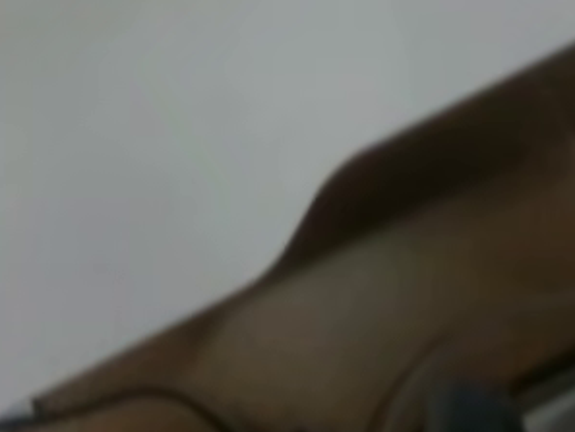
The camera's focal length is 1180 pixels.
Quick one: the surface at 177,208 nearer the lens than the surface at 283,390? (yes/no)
Yes
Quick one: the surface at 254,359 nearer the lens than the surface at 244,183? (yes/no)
No
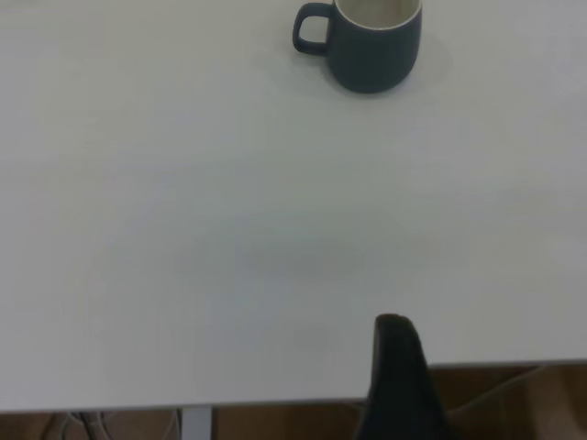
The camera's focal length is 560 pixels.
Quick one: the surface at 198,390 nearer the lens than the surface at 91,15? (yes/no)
Yes
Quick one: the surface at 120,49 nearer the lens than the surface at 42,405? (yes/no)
No
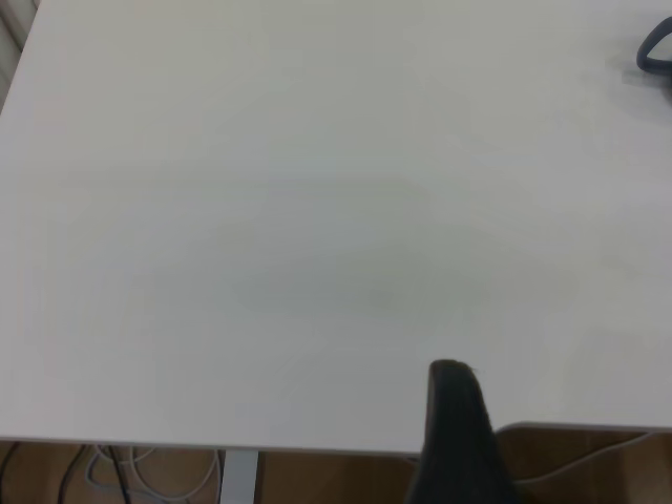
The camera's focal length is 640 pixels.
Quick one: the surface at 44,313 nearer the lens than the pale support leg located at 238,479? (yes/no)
Yes
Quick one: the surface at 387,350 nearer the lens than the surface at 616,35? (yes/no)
Yes
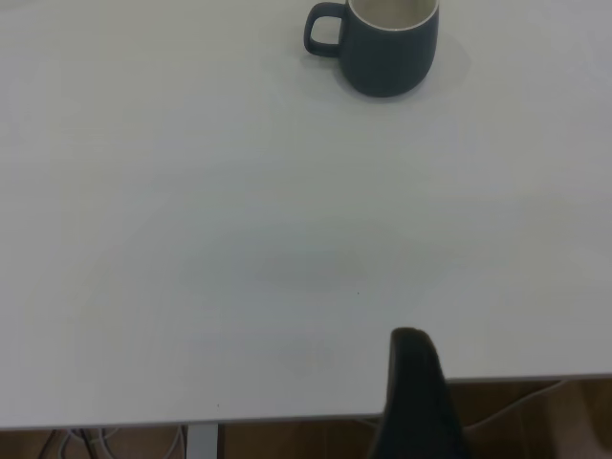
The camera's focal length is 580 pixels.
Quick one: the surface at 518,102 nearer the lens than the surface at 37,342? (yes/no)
No
